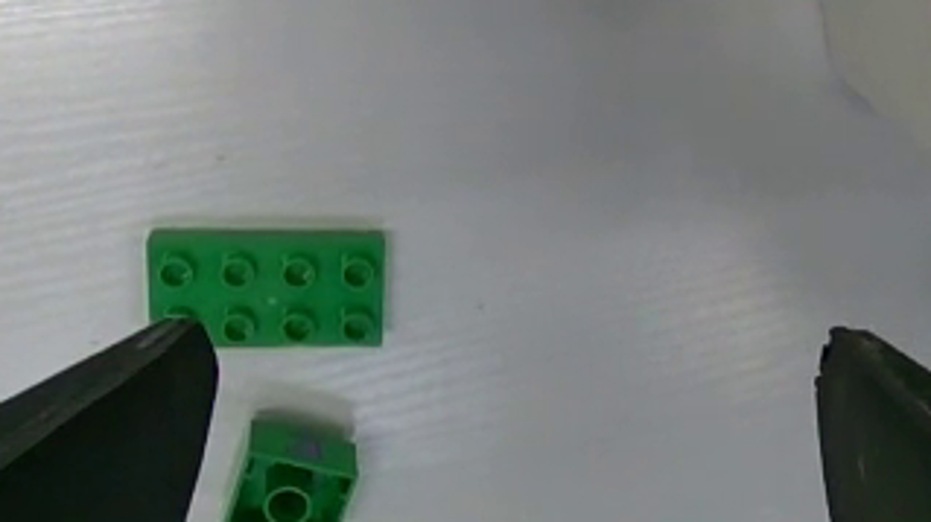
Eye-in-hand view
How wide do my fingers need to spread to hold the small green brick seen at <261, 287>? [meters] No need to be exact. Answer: 0.03 m
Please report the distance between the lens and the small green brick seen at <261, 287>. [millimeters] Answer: 312 mm
